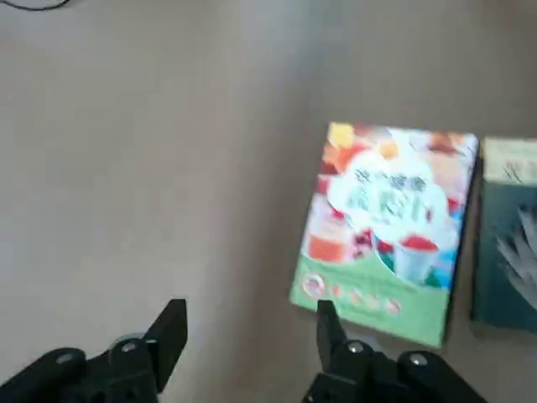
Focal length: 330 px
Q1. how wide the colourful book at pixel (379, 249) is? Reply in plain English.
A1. Width-wise, the colourful book at pixel (379, 249) comes in at 174 millimeters.

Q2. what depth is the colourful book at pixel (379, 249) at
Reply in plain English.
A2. The distance from the camera to the colourful book at pixel (379, 249) is 386 millimeters.

